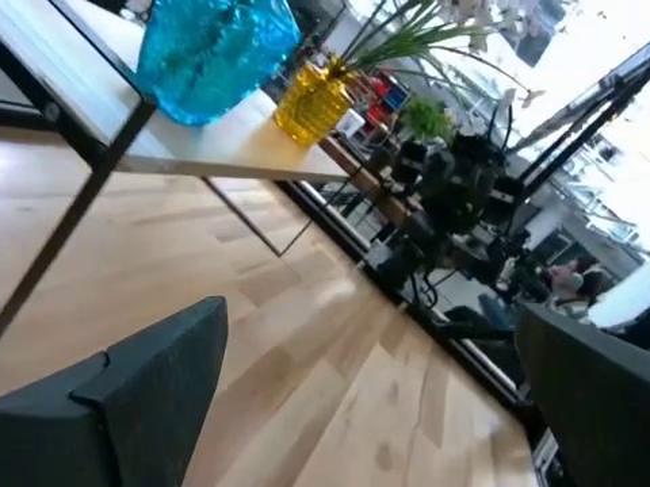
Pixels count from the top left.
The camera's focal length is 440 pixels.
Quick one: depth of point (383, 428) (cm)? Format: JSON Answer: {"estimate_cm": 45.6}
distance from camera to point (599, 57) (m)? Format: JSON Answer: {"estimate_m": 2.953}
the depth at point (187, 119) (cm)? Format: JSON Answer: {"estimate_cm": 29.3}
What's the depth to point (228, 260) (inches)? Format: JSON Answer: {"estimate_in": 20.0}
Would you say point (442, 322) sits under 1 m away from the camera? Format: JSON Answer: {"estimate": true}
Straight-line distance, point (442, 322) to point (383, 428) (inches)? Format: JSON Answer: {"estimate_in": 15.2}
